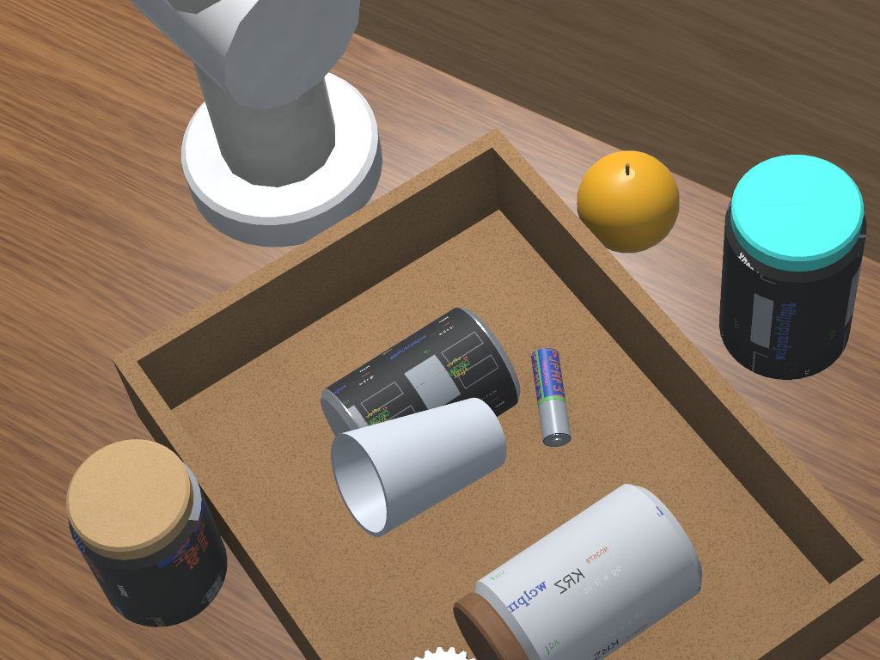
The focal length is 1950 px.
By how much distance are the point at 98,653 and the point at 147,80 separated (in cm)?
45.9

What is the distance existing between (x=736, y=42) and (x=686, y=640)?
1.912 feet

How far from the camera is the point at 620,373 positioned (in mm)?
1289

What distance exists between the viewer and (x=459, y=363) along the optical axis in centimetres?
122.0

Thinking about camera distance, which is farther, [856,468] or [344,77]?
[344,77]

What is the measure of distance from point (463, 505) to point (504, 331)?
0.13 m

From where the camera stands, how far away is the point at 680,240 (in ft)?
4.41

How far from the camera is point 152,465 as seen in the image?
1.16m

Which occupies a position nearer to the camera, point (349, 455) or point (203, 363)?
point (349, 455)

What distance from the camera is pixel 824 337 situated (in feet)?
4.05

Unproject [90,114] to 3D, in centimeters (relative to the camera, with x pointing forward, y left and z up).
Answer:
(145.0, 26.0, 16.0)

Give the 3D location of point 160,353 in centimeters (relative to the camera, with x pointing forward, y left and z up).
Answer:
(125.2, 17.9, -1.5)

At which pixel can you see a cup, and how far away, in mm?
(415,461), 1152 mm

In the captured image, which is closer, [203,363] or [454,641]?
[454,641]

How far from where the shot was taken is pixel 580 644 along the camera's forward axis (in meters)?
1.13

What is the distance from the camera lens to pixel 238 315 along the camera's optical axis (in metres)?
1.27

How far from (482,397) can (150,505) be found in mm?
221

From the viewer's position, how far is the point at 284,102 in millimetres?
1253

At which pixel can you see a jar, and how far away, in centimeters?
(146, 533), 113.7 centimeters
